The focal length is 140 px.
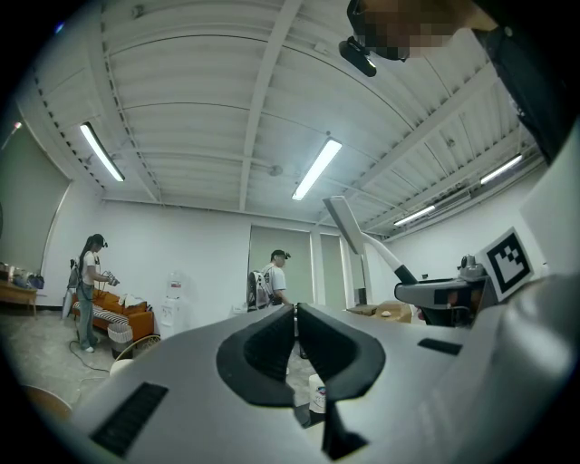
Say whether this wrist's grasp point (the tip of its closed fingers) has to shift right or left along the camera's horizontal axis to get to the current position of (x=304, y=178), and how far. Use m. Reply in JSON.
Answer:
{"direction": "right", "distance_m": 0.181}

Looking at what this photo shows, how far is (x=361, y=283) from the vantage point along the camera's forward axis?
3.543m

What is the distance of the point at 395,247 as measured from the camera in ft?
13.471

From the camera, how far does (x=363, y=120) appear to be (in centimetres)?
120.4

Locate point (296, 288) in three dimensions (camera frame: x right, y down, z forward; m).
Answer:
(0.127, 1.261, 2.920)

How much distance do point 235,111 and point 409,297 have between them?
1.881 meters

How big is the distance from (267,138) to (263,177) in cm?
72.5

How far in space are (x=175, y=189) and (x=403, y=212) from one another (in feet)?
16.990

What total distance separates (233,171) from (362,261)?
4.017 metres

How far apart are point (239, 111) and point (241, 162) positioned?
0.781 m

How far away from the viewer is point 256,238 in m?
2.964

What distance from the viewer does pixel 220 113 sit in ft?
3.680

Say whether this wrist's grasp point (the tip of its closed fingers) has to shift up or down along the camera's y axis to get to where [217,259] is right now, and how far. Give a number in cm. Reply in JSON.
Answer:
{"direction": "down", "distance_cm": 48.1}

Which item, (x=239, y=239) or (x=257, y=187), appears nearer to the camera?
(x=257, y=187)

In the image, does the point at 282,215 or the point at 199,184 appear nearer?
the point at 199,184

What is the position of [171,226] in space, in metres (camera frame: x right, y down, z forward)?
(-2.456, -0.129, 2.290)

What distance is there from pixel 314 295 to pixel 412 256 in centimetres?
343.9

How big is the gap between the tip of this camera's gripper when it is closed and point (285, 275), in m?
2.964

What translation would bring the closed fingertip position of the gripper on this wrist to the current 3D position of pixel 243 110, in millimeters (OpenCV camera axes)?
(-518, -1363, 1017)

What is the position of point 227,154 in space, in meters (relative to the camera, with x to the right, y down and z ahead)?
(-0.869, -1.074, 1.636)

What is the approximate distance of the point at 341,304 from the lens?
10.202ft

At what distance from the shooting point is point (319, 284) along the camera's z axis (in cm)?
304.2

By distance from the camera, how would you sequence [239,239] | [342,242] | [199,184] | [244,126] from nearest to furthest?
1. [244,126]
2. [199,184]
3. [239,239]
4. [342,242]

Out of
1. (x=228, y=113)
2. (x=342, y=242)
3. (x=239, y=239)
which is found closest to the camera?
(x=228, y=113)

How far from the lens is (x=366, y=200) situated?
276.2 centimetres

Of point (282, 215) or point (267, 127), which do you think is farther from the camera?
point (282, 215)

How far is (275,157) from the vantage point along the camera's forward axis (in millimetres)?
1779
